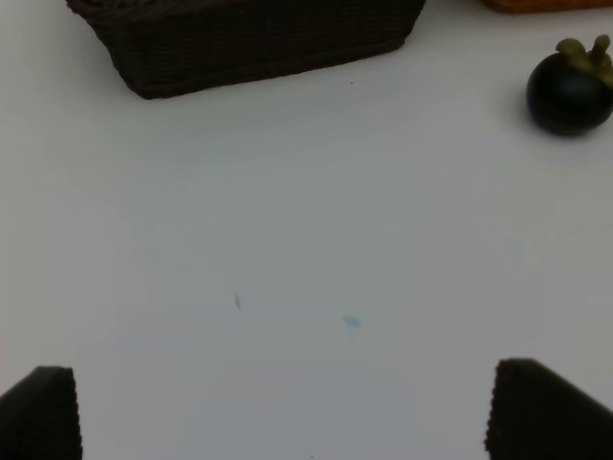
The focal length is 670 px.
Question: What's the left-right, up-down, front-back correction to get the jaws on the dark basket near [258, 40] in inches? No need to be exact.
Answer: 0 left / 0 up / 16 forward

Question: Horizontal alignment with the mangosteen requires moving which way, left or right?
Answer: right

Question: What distance along the pointing axis separates the jaws from the mangosteen in inches? No need to be exact. Leave out the unit.
Answer: 14

